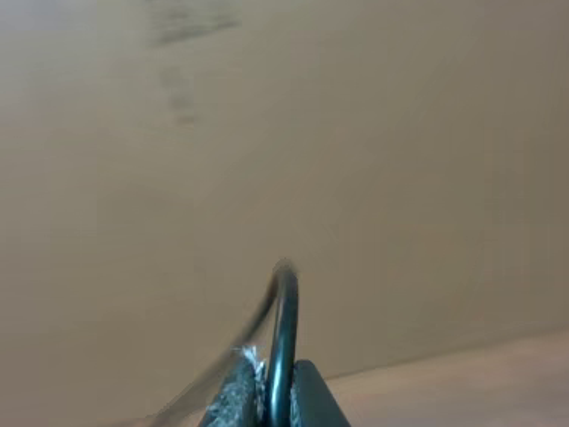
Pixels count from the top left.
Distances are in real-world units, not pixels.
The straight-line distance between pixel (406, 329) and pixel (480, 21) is 0.475 m.
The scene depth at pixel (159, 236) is 0.707 m.
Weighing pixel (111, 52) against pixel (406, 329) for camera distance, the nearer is pixel (111, 52).
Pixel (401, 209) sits 0.694 m from the camera.
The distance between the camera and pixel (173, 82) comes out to 0.597 m.
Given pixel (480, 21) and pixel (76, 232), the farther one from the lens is pixel (76, 232).
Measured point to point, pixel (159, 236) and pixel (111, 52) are 0.261 m apart.
